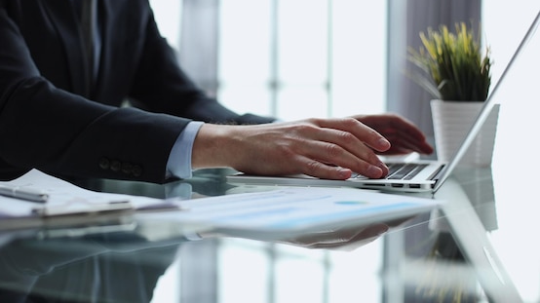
Camera-to-silver pen range in m?

0.88

Estimate depth: the laptop keyboard. In m, please.

1.23

What's the distance from my viewpoint to the white ceramic pot in m?

1.48

Please tell me the depth of the white shirt cuff at pixel 182,152 as seen from the camera. In m, please.

1.16

